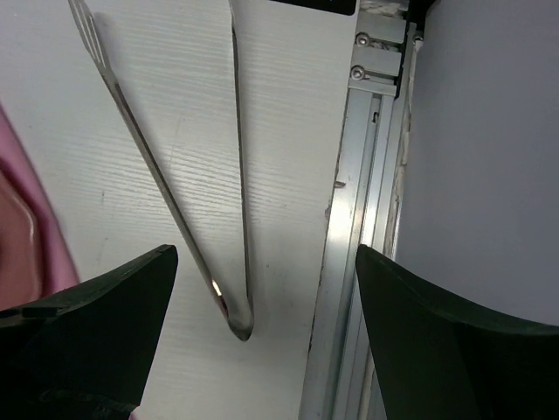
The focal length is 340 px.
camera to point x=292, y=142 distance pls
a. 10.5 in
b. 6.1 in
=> a. 10.5 in
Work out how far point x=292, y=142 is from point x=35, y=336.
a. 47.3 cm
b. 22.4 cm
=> b. 22.4 cm
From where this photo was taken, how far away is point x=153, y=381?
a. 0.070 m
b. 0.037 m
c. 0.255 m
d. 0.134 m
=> c. 0.255 m
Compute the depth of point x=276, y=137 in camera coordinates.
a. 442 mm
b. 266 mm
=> b. 266 mm
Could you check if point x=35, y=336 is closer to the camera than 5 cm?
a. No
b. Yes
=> a. No
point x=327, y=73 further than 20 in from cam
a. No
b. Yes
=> a. No
